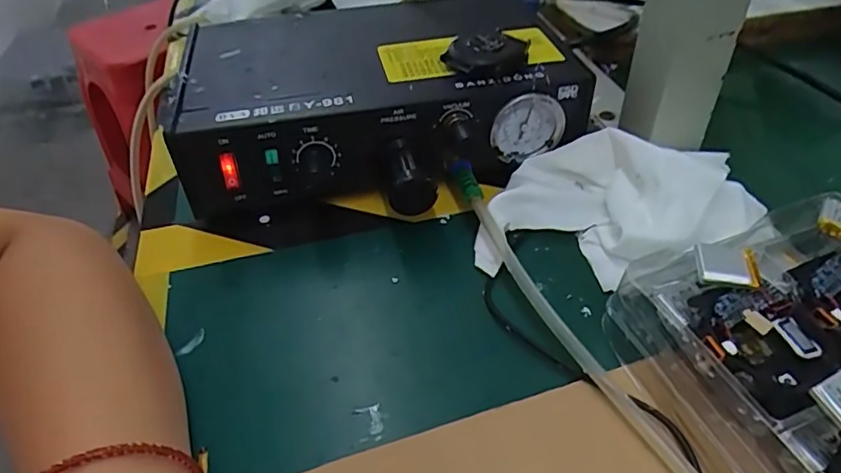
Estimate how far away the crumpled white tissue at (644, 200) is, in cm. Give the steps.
Opposite edges: (488, 203), (766, 211)
Physical size ≈ 14.7 cm
Size in pixels = √((766 - 488)² + (211 - 203)²) = 278 px
Focal length ≈ 570 px
Distance = focal length × physical size / size in pixels = 570 × 14.7 / 278 = 30.1 cm
